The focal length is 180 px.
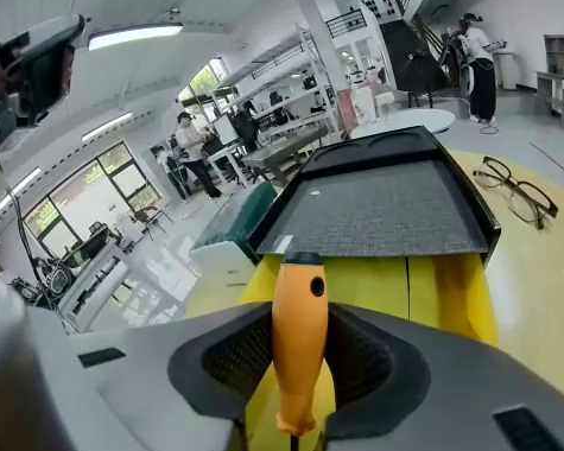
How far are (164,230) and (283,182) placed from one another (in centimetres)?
360.8

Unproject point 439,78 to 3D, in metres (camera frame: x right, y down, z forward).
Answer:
(3.447, -3.274, 2.388)

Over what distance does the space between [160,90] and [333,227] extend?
16.850 feet

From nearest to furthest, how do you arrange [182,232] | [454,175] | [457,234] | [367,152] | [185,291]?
[457,234] < [454,175] < [367,152] < [185,291] < [182,232]

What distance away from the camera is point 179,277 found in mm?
2083

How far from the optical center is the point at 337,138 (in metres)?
2.566

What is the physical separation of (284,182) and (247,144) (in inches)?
63.86

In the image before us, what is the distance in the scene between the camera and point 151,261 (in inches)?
115.13

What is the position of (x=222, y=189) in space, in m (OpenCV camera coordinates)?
(-1.325, -0.795, 3.893)

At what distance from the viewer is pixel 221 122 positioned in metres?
2.421

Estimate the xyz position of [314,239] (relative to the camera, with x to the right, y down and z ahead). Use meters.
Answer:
(0.030, 0.013, 0.165)

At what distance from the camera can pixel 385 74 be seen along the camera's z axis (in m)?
2.939

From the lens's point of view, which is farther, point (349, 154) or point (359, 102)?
point (359, 102)

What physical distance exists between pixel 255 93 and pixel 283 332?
3.738m

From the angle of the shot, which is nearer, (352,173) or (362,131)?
(352,173)

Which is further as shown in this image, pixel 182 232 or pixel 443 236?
pixel 182 232

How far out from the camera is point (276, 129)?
118.91 inches

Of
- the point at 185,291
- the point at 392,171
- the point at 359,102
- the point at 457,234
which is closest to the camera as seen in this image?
the point at 457,234

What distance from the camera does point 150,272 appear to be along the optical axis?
8.699 ft

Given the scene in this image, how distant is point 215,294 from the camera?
0.259 meters

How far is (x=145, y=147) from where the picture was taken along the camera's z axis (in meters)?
4.323

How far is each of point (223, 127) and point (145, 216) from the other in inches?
111.22

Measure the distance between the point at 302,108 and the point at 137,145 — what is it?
185.12 inches
